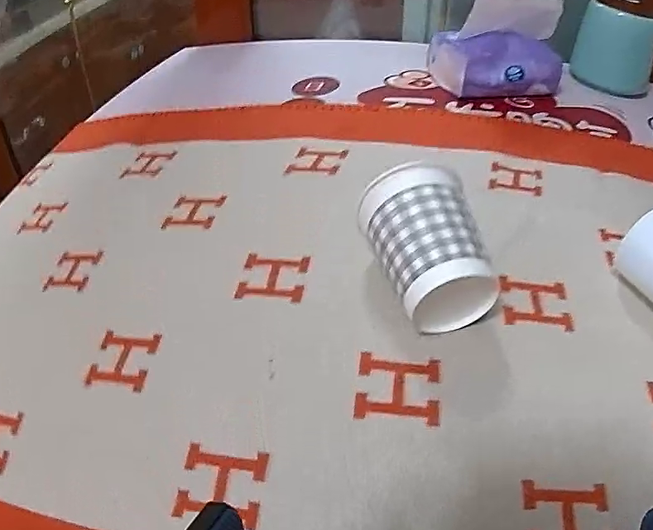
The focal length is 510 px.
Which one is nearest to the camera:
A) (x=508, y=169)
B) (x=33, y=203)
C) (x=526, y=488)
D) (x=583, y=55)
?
(x=526, y=488)

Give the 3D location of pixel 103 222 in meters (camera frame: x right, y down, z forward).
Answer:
(-0.194, -0.044, 0.415)

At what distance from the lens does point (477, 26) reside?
511 mm

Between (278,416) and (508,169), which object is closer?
(278,416)

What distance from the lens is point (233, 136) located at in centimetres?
50.2

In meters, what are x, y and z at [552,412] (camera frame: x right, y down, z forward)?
(0.121, 0.078, 0.247)

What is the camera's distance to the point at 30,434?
265 mm

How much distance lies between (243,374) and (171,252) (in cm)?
13.3

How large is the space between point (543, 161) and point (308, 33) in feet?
1.633

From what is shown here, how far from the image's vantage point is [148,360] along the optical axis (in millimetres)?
299

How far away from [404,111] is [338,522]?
423 millimetres

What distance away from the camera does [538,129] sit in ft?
1.602

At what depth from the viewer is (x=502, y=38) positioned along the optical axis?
1.734ft

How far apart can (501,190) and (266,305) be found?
21.5 centimetres

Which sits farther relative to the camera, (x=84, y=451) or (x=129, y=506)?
(x=84, y=451)

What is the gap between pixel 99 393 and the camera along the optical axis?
28.4 cm

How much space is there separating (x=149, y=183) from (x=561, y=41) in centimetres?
63.5

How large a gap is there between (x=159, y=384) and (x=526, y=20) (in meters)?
0.528

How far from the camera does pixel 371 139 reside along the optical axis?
0.476 metres

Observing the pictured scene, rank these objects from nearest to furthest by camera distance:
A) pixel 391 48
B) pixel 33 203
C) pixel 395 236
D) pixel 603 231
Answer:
pixel 395 236 → pixel 603 231 → pixel 33 203 → pixel 391 48

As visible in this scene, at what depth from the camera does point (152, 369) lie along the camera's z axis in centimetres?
29.3

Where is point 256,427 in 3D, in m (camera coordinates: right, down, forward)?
(-0.038, 0.083, 0.257)

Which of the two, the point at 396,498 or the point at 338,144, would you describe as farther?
the point at 338,144
